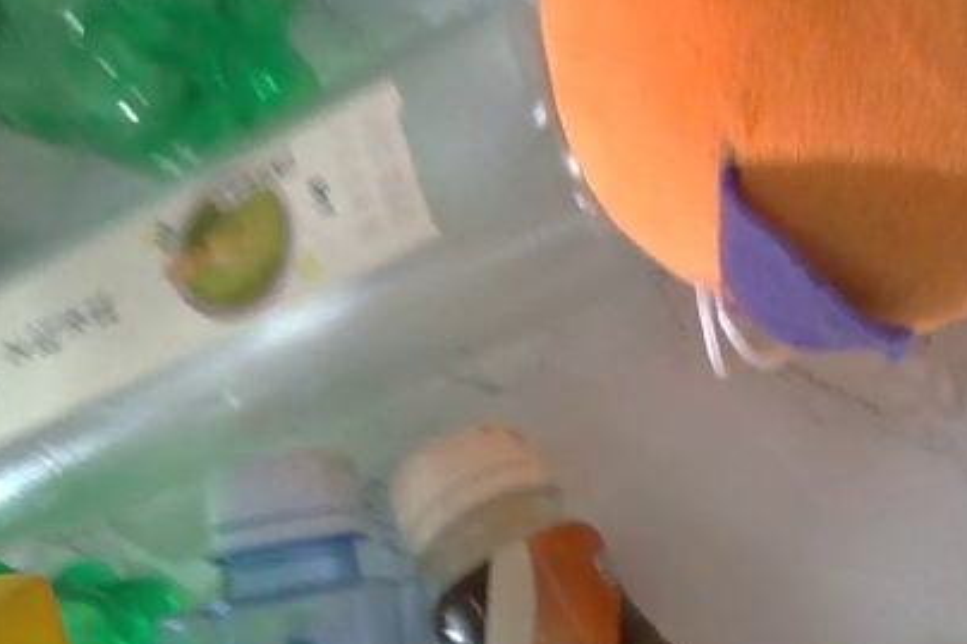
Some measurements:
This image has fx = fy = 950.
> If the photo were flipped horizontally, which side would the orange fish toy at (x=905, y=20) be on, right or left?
left
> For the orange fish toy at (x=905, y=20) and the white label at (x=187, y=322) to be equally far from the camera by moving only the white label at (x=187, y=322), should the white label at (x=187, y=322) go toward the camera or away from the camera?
toward the camera
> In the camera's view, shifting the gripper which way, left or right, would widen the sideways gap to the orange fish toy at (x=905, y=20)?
left
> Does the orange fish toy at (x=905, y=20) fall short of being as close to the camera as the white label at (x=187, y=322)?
no
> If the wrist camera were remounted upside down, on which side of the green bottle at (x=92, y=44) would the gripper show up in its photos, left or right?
left
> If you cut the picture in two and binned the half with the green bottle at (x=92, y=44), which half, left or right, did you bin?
left
